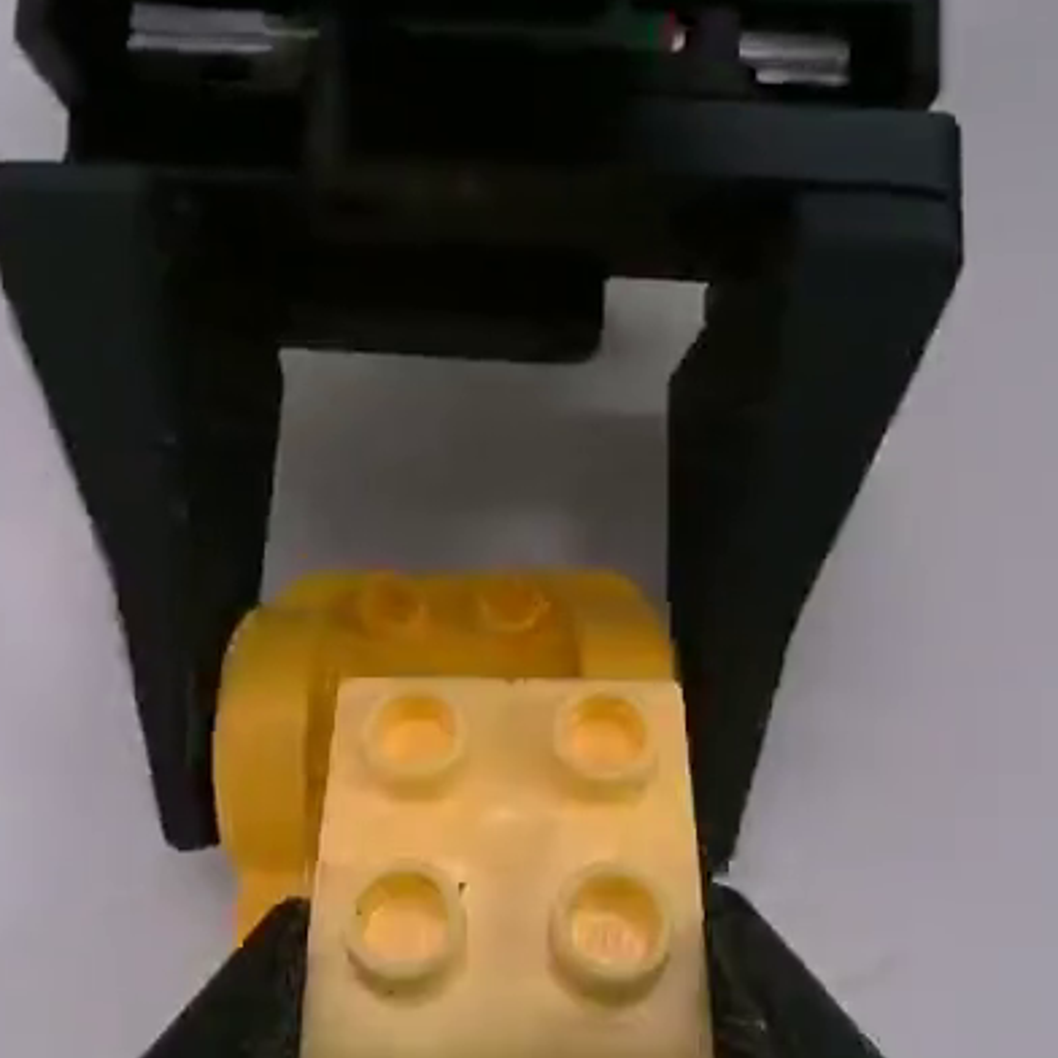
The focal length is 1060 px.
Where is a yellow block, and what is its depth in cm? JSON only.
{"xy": [508, 1045], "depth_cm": 8.0}
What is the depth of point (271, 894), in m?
0.123
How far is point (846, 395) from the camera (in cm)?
11.2
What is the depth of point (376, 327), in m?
0.156
